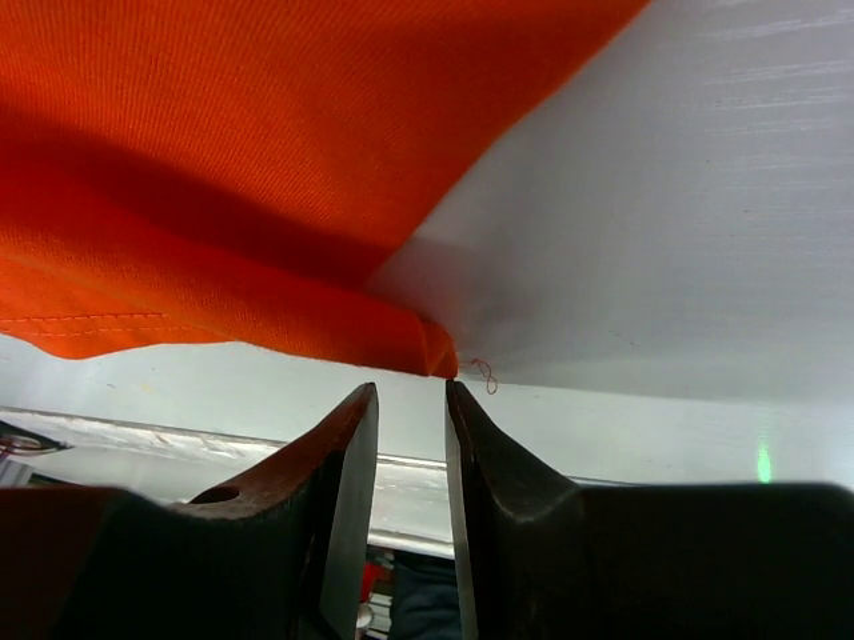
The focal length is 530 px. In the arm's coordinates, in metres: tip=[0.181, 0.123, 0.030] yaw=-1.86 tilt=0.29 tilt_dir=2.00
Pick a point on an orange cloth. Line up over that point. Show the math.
Orange cloth: pixel (218, 163)
Spot straight below the gripper: (418, 361)
Offset right in the picture ≈ -0.030 m
Offset up in the picture ≈ 0.079 m
Picture right, in the arm's axes = (cos(yaw), sin(yaw)) = (cos(-1.86), sin(-1.86)) = (-0.285, -0.958)
Picture up, in the arm's axes = (-sin(yaw), cos(yaw)) = (0.958, -0.285)
Move = offset right × picture right + offset up × picture up = -0.030 × (-0.285, -0.958) + 0.079 × (0.958, -0.285) = (0.084, 0.006) m
Goal = tip + move = (0.181, 0.123) + (0.084, 0.006) = (0.265, 0.129) m
Length of the move = √(0.084² + 0.006²) = 0.084 m
Lined up already (within 0.02 m)? 0.084 ≥ 0.02, so no
